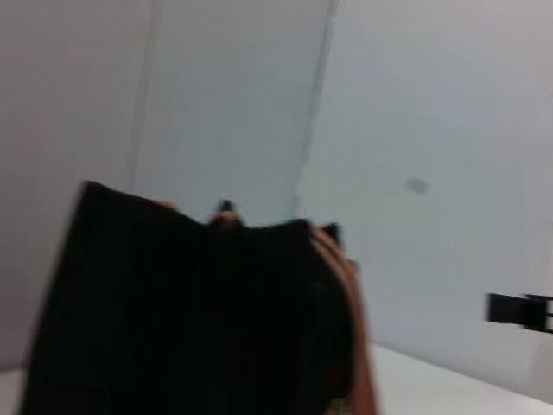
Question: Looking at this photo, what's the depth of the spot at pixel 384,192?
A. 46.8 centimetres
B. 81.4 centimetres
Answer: B. 81.4 centimetres

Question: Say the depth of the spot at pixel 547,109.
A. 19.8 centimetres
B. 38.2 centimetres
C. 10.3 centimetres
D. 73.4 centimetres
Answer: D. 73.4 centimetres

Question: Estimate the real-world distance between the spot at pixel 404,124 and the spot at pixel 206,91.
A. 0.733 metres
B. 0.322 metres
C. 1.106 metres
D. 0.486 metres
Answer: B. 0.322 metres

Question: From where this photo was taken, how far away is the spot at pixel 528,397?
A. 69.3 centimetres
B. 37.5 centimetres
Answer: A. 69.3 centimetres

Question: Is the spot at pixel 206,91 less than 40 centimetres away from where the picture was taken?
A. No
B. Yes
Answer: A. No

